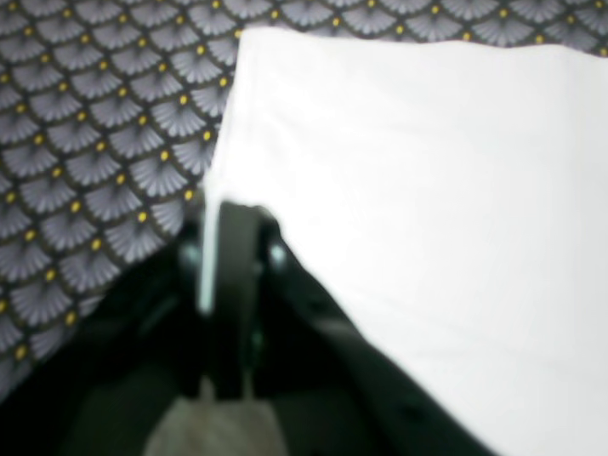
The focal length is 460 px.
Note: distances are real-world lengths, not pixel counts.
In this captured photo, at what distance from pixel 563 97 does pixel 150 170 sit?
0.231 meters

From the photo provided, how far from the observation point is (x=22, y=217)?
22.8cm

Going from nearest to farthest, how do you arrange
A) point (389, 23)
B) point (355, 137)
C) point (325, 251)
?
point (325, 251), point (355, 137), point (389, 23)

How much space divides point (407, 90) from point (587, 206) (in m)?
0.109

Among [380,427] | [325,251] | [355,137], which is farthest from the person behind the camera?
[355,137]

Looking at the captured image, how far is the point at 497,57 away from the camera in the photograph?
299 mm

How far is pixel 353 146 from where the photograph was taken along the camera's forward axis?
26.4 centimetres

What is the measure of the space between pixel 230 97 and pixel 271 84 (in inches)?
0.99

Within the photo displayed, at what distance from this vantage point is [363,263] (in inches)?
9.23

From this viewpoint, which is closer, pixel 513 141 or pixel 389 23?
pixel 513 141

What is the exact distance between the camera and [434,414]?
0.065 meters

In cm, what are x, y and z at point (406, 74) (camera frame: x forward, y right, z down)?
(28.8, 5.6, -8.7)

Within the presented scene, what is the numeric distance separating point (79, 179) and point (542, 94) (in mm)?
262

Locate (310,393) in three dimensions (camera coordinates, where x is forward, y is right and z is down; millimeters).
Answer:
(80, 1, 29)

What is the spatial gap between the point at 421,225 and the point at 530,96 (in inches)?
4.11

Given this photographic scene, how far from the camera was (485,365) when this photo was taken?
8.63 inches

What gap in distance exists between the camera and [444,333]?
22.3 centimetres

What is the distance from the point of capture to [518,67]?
0.296 meters

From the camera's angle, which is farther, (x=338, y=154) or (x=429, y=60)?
(x=429, y=60)

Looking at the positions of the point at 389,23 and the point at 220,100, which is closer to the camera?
the point at 220,100

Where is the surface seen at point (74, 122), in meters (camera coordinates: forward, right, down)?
(0.258, -0.135, -0.063)

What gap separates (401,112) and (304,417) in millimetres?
224

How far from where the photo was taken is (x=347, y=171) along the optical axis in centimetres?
25.7
